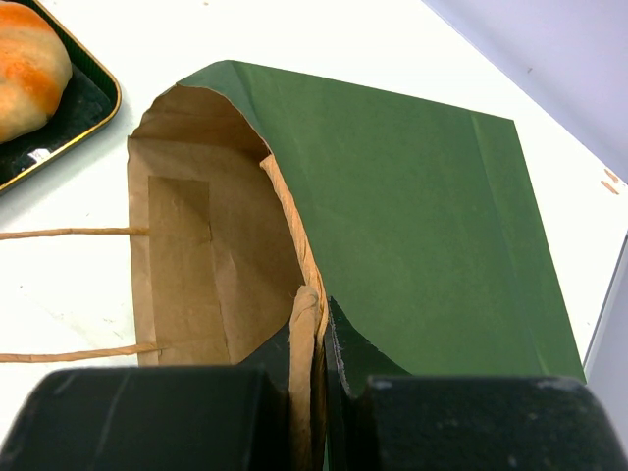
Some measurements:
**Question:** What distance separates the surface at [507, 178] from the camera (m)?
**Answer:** 0.275

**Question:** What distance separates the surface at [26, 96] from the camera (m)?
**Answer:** 0.271

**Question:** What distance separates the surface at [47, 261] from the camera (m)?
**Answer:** 0.283

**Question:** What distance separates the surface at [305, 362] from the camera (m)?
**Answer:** 0.080

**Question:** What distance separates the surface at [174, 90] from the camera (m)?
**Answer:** 0.198

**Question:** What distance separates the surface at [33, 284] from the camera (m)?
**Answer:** 0.277

